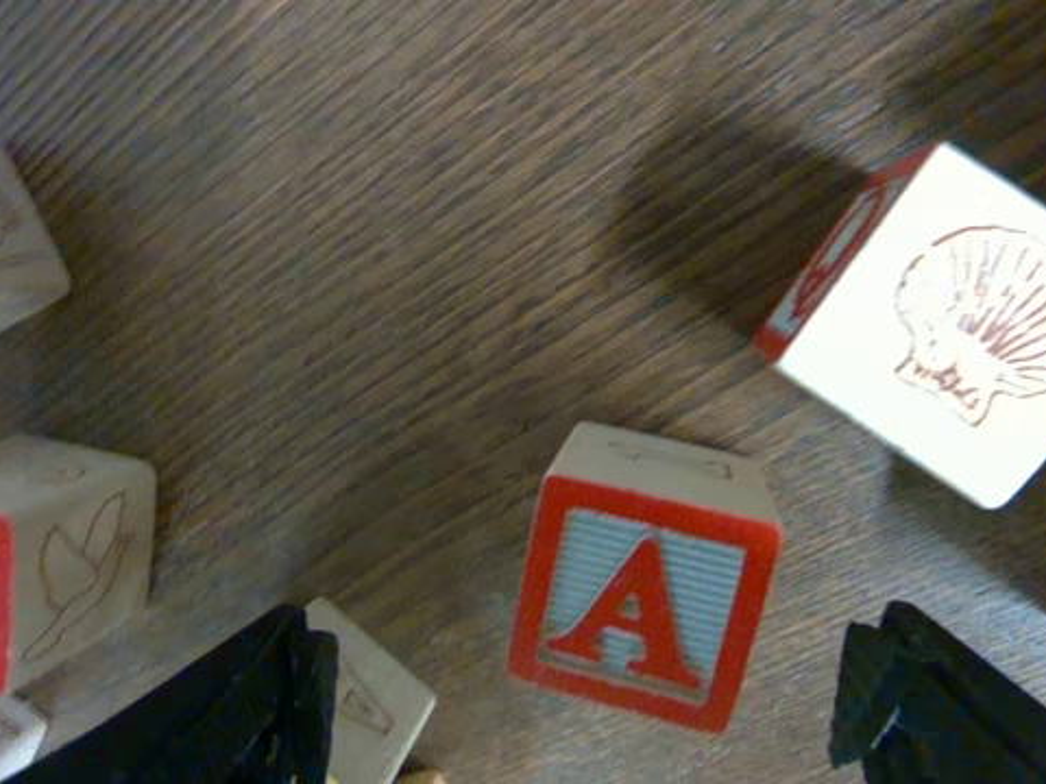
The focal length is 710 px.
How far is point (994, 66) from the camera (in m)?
0.099
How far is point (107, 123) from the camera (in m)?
0.127
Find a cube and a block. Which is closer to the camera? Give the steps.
Cube: at (5, 525), depth ≈ 10.5 cm
Block: at (964, 319), depth ≈ 7.8 cm
Compare the depths: 7.8 < 10.5
Closer: block
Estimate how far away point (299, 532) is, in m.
0.133
